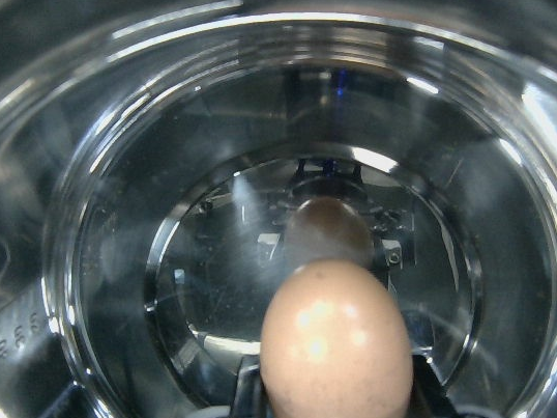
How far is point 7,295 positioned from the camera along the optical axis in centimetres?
15.8

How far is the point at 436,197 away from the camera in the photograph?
7.21 inches

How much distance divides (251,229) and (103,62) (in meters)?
0.085

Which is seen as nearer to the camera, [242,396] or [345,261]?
[242,396]

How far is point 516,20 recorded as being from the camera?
106mm

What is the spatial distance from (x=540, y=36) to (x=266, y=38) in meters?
0.078

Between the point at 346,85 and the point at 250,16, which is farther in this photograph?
the point at 346,85

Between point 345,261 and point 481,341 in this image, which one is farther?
point 481,341

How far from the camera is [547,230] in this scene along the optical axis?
160 millimetres

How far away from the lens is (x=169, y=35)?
0.133m

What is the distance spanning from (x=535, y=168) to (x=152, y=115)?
128mm

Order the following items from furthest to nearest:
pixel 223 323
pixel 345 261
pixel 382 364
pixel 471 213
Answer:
pixel 223 323 → pixel 471 213 → pixel 345 261 → pixel 382 364

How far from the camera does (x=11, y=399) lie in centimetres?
16.3

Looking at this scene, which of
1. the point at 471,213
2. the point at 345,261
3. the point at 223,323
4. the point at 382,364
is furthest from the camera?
the point at 223,323

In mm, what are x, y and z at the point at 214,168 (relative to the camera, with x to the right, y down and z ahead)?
(-25, -16, 186)

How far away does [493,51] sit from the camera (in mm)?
122

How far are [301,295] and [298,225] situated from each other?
0.051 meters

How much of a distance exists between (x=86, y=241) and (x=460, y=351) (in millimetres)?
156

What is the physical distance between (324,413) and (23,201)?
0.110 m

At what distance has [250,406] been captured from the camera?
125 mm

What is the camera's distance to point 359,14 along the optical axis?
0.429ft

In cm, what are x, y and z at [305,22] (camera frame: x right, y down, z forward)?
(0.8, -5.5, 14.0)

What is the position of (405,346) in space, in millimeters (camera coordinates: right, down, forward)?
(36, 39, 136)
